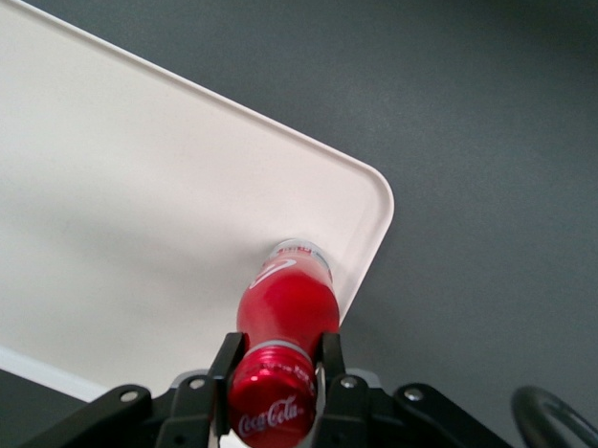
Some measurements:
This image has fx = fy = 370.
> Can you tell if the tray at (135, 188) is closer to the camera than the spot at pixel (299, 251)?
no
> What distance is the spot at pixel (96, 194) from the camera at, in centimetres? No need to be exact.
Roughly 29 centimetres.
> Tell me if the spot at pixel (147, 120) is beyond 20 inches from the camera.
no
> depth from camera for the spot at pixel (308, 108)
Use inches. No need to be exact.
I'd estimate 11 inches.
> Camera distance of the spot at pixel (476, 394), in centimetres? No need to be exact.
Maybe 32 centimetres.
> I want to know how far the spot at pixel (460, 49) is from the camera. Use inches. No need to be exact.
11 inches, roughly.
